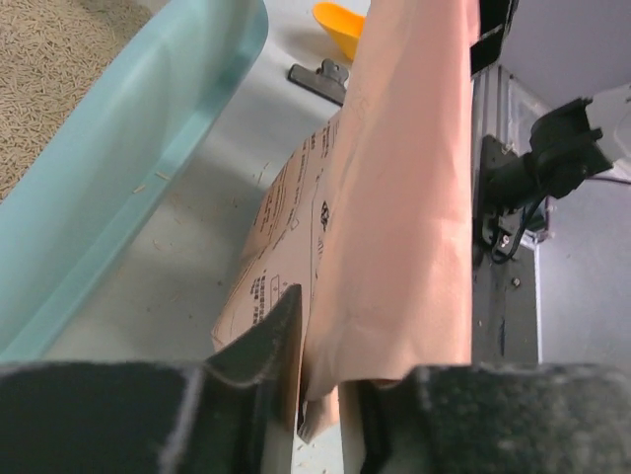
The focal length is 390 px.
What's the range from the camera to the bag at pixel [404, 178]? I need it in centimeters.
10.0
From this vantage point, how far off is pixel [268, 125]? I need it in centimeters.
40.5
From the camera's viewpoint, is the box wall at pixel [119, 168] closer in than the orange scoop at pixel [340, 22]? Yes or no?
yes
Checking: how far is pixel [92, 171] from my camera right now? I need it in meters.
0.176
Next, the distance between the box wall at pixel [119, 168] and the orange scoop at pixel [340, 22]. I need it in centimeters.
39.7
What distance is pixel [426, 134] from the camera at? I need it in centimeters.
10.3
